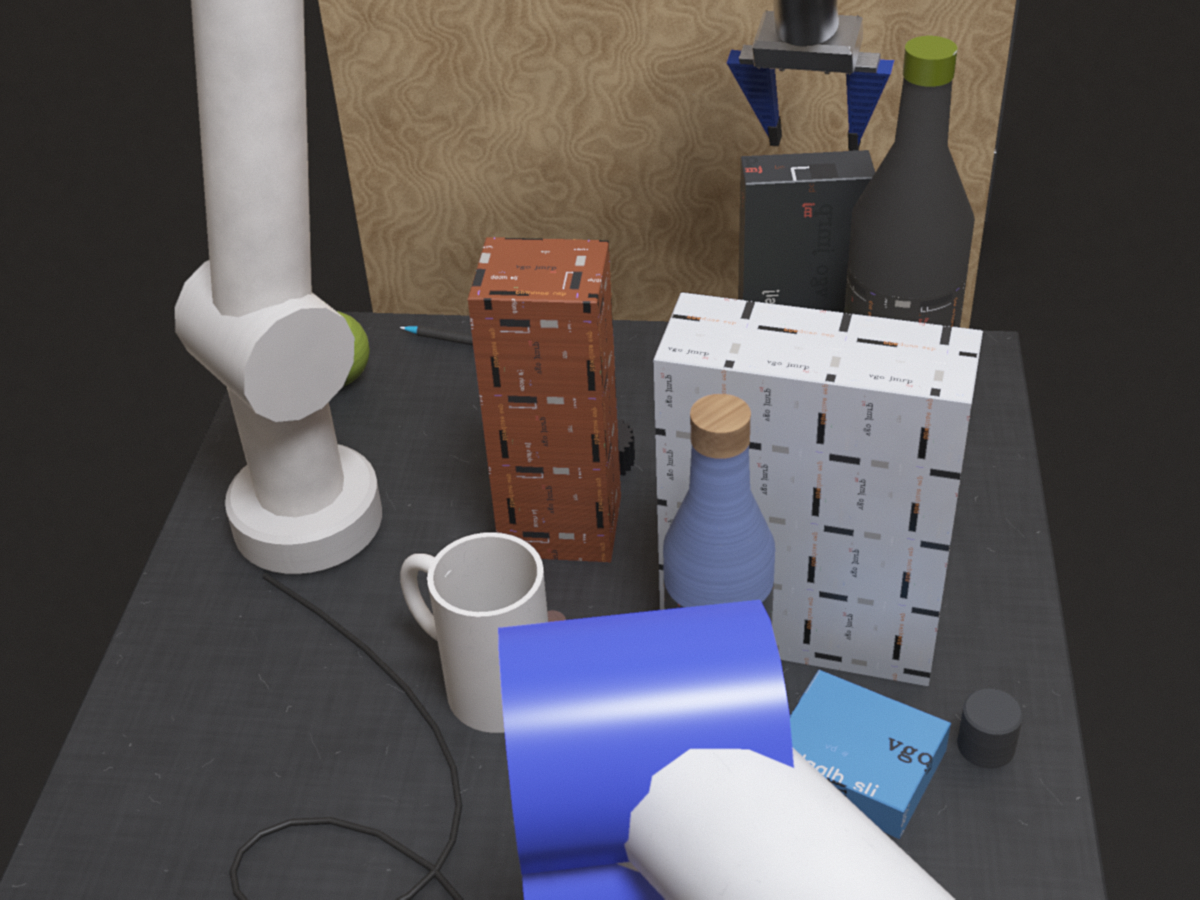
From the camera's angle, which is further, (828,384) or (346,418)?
(346,418)

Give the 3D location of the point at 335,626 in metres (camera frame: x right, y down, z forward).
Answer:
(-0.168, 0.112, 0.968)

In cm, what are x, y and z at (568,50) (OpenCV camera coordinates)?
(-2.9, -36.5, 139.6)

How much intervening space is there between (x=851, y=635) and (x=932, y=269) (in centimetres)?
23.2

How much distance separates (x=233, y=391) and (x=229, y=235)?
0.334 ft

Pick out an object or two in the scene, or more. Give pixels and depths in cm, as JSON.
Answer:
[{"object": "cylinder", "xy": [989, 728], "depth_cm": 84.9}]

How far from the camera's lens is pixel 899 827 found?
0.829 m

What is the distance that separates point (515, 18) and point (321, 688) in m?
0.703

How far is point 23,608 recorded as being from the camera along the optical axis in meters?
2.198

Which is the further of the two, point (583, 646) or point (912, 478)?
point (912, 478)

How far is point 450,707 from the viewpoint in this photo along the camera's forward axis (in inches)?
36.14

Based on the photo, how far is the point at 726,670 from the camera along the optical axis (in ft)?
1.854

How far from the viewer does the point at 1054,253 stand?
2749 millimetres

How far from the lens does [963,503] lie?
40.64 inches

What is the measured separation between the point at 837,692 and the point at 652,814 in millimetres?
348

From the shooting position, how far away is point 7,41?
3.583 meters

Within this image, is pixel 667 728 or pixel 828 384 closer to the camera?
pixel 667 728

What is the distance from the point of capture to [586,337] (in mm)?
883
